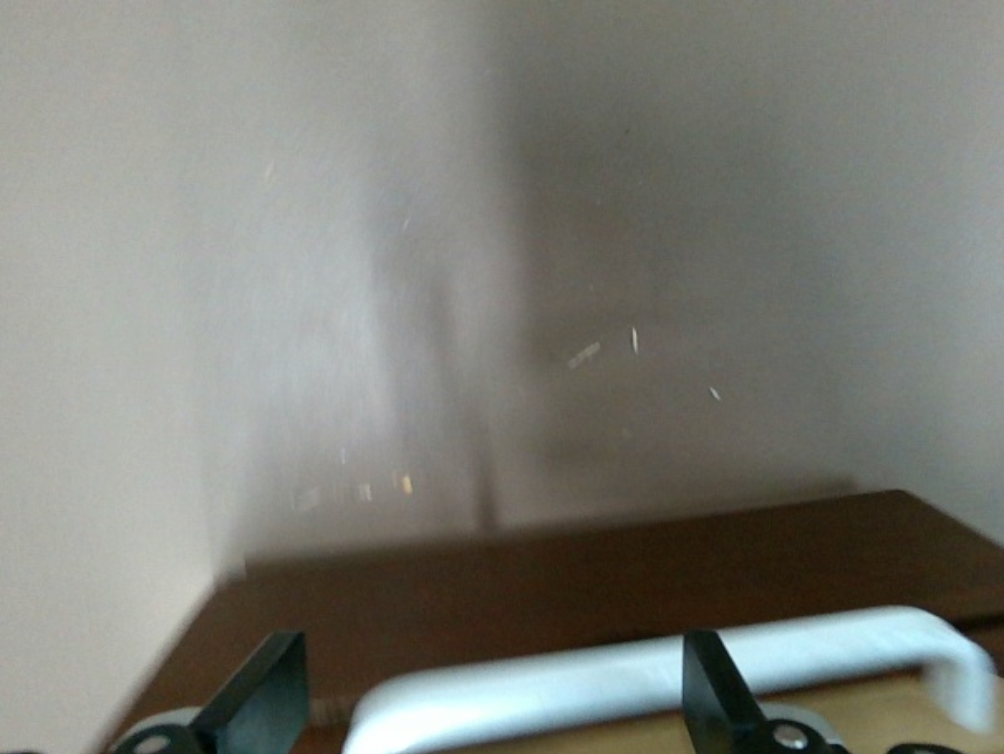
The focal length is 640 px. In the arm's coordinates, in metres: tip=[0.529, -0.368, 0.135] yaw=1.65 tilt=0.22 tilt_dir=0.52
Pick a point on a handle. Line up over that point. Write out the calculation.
Handle: at (466, 705)
Going straight down, the gripper lands at: (483, 453)
Gap right in the image ≈ -0.008 m
Gap up in the image ≈ -0.009 m
Image right, in the arm's axes = (cos(yaw), sin(yaw)) = (cos(1.65), sin(1.65)) = (-0.079, 0.997)
Image up, in the arm's axes = (-sin(yaw), cos(yaw)) = (-0.997, -0.079)
Move = gap right × image right + gap up × image up = -0.008 × (-0.079, 0.997) + (-0.009) × (-0.997, -0.079) = (0.010, -0.007) m
Goal = tip + move = (0.529, -0.368) + (0.010, -0.007) = (0.539, -0.375) m
Distance to move = √(0.010² + (-0.007)²) = 0.012 m
Lined up before moving (within 0.02 m)? 0.012 < 0.02, so yes
